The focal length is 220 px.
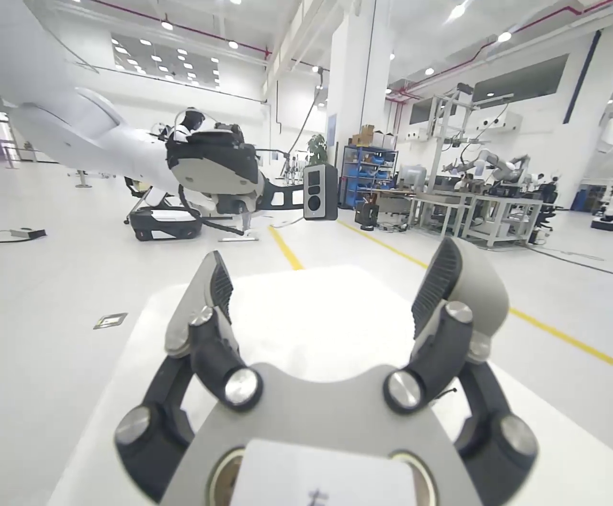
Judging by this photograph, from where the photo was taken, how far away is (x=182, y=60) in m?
5.830

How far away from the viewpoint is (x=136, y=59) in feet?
17.875

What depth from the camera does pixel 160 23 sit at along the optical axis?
505.8cm

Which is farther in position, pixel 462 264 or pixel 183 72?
pixel 183 72

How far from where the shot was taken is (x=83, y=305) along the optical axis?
1379 millimetres

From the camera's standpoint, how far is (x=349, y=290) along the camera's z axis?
0.614m

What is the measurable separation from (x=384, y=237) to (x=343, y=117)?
10.413 ft

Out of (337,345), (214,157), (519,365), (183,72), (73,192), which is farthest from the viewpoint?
(183,72)

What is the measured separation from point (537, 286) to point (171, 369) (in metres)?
3.126

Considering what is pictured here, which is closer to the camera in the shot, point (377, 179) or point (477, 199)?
point (477, 199)

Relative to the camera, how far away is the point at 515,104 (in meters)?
4.885

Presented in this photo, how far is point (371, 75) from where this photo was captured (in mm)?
4821

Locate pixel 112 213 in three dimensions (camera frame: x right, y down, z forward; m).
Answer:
(-3.107, -0.340, 3.120)

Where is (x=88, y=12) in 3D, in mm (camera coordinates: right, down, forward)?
(-5179, -4907, 4566)

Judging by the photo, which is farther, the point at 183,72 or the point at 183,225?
the point at 183,72

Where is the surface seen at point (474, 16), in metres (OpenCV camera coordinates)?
(2.887, -4.266, 4.107)

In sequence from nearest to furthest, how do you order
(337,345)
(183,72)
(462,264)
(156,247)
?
(462,264), (337,345), (156,247), (183,72)

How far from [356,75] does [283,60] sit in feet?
7.824

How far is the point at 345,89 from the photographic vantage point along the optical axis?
474.0 cm

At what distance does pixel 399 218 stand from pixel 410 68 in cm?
440.1

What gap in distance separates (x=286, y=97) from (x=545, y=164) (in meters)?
6.974

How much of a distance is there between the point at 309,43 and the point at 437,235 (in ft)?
18.146

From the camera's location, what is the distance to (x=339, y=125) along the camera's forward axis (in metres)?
4.979
